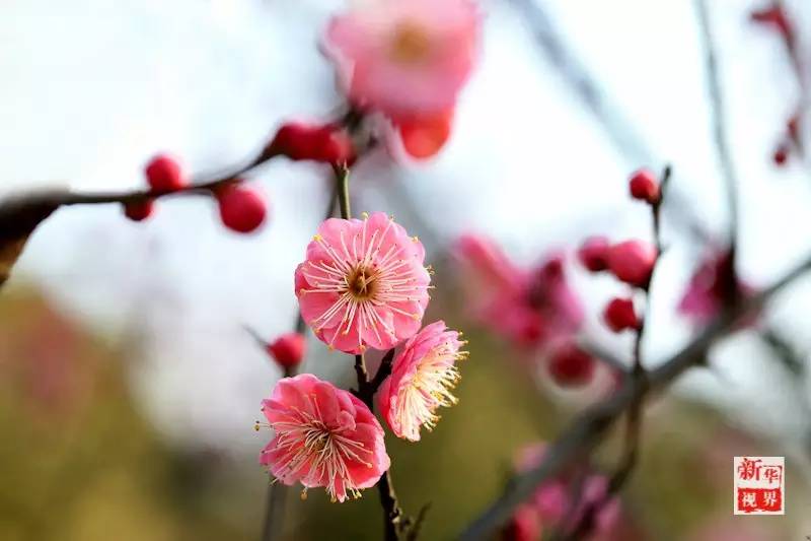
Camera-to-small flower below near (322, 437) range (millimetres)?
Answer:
177
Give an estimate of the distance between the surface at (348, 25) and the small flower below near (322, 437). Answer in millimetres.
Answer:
105
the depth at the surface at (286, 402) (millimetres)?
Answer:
177
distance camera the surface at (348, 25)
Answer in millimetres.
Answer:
235
